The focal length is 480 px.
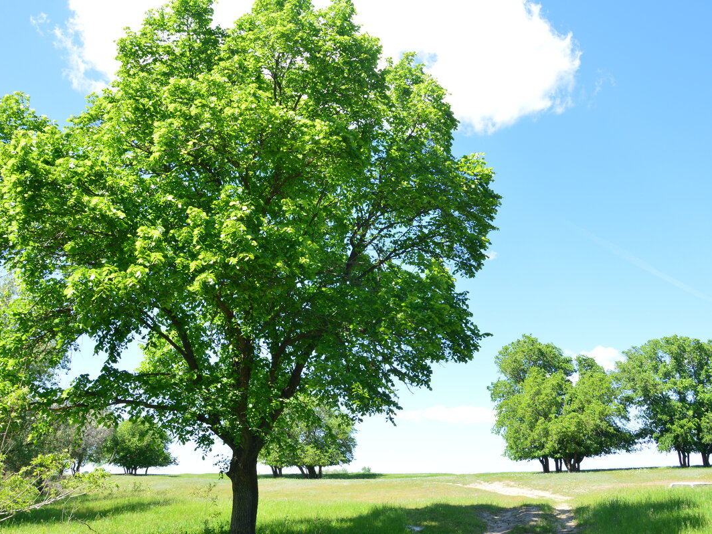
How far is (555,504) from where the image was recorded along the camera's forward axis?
26965 mm

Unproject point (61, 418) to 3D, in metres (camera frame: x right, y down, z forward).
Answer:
(-9.18, 4.74, 15.10)

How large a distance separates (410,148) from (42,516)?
2802 centimetres

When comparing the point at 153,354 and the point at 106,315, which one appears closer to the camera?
the point at 106,315

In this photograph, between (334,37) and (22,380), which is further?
(334,37)

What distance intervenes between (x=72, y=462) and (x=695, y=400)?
7403 cm

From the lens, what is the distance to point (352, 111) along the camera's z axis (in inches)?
721

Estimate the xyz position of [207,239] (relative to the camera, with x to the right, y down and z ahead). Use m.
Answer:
(-4.20, -0.77, 13.55)

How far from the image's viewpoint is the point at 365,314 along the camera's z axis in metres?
15.7

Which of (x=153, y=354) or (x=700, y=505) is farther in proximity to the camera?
(x=153, y=354)

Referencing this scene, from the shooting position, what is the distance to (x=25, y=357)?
15432 millimetres

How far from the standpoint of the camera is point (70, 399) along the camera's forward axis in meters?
14.6

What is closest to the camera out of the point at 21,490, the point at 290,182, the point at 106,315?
the point at 21,490

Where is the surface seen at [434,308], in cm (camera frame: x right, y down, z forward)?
(276, 147, 1663)

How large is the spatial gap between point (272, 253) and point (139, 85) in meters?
8.11

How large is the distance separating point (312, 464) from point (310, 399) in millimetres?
52145

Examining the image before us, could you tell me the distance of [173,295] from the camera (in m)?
14.1

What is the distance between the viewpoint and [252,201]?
48.0ft

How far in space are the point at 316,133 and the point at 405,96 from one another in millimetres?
8994

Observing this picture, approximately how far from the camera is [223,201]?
1456 cm

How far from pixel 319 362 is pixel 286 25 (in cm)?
1208

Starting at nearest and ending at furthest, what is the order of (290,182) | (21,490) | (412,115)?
(21,490) → (290,182) → (412,115)

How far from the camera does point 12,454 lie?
94.0ft
